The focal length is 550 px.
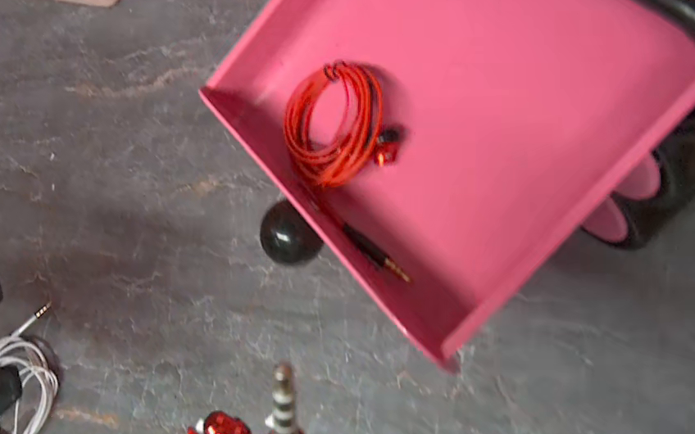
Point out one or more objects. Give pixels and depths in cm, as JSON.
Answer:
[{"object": "pink drawer", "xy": [483, 4], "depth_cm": 26.3}]

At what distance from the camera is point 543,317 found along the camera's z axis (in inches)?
13.35

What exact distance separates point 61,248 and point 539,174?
1.181 feet

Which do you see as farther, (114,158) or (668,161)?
(114,158)

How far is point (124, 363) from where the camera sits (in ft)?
1.230

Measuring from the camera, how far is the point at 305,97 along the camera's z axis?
0.918 ft

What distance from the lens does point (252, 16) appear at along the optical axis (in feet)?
1.525

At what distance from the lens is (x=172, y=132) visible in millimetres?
439

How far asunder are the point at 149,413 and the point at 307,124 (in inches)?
8.50

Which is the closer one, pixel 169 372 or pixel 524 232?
pixel 524 232

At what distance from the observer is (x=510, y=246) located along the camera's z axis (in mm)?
235

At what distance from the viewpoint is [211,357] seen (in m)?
0.365

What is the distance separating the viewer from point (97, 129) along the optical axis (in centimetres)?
45.6

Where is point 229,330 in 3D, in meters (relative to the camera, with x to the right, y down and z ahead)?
(-0.082, 0.071, 0.370)

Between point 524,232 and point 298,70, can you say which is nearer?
point 524,232

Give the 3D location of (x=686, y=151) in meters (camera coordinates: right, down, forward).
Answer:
(0.134, -0.025, 0.239)

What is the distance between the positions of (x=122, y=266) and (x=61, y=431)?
4.49 inches

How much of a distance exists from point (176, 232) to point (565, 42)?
283 millimetres
